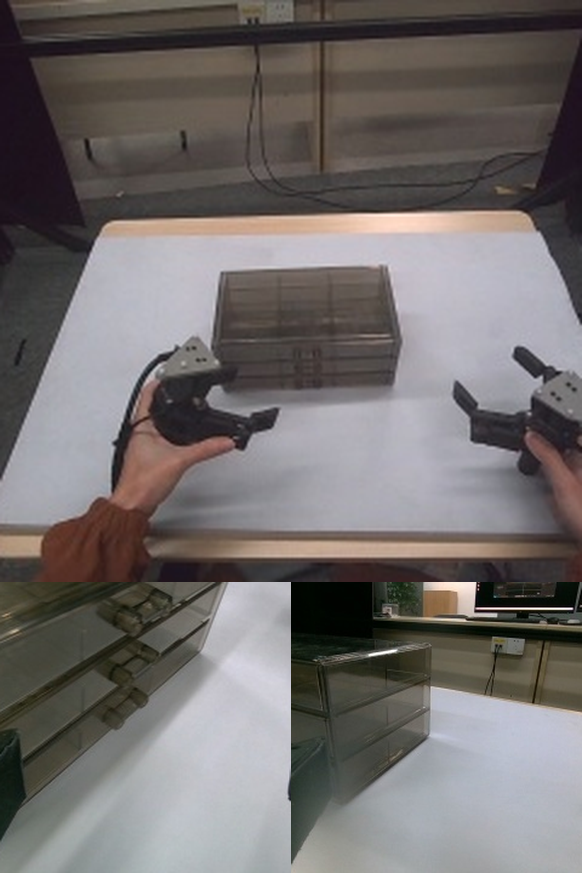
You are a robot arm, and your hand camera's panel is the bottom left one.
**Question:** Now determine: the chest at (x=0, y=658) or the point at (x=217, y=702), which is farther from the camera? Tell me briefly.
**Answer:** Looks like the point at (x=217, y=702).

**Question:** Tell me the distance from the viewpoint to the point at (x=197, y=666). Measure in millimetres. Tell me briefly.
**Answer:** Approximately 266mm.

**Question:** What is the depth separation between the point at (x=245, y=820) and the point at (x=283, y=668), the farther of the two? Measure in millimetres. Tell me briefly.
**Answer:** The point at (x=283, y=668) is farther by 102mm.

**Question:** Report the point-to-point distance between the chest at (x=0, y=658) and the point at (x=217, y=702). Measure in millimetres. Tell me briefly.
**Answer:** That's roughly 181mm.

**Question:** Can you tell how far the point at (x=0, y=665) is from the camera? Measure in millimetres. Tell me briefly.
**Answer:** Depth: 89mm.

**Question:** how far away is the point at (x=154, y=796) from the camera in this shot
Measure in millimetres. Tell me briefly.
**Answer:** Approximately 183mm.

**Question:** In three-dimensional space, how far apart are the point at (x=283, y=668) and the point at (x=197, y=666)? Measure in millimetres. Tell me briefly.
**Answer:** About 83mm apart.

